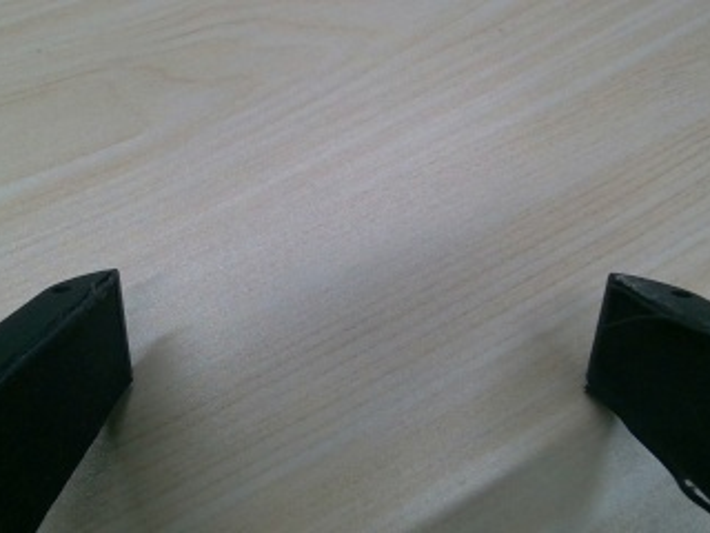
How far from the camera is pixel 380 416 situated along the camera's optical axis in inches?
3.74

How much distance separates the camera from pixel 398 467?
0.299ft

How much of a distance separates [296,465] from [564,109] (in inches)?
4.50

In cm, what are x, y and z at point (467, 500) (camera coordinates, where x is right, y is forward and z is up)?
(2.0, 9.0, -4.3)

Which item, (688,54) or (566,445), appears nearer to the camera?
(566,445)

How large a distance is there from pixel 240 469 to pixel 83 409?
3.2cm

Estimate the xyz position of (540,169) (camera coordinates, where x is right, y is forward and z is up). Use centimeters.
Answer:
(4.6, 12.5, 2.4)

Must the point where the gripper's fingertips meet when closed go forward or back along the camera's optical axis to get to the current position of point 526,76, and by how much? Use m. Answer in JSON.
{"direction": "forward", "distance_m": 0.026}

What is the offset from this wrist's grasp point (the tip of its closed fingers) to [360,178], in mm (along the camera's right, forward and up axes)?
(1, 6, 29)

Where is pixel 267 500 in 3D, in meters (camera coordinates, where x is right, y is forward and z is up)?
(-0.016, 0.087, -0.043)

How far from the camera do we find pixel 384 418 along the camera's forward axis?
0.312 feet

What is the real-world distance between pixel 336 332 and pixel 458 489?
0.04 metres

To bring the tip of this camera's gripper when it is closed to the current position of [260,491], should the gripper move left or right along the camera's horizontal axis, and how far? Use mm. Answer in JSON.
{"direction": "left", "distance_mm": 17}

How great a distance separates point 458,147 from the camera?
0.416 feet

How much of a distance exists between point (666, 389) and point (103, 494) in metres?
0.10

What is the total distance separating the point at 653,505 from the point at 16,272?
0.14 meters

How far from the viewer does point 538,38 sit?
148 mm

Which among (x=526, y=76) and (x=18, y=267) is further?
(x=526, y=76)

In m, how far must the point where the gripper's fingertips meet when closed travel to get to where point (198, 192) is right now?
0.05

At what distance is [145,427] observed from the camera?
90mm

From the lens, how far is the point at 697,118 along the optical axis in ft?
0.45

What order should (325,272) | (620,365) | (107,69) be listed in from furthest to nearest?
(107,69) > (325,272) > (620,365)

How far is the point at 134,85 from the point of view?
130 millimetres

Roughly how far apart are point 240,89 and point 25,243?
68mm

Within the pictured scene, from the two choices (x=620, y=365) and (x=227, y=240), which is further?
(x=227, y=240)

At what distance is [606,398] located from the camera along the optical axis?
0.314 ft

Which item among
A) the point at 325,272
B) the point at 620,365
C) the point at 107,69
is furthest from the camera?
the point at 107,69
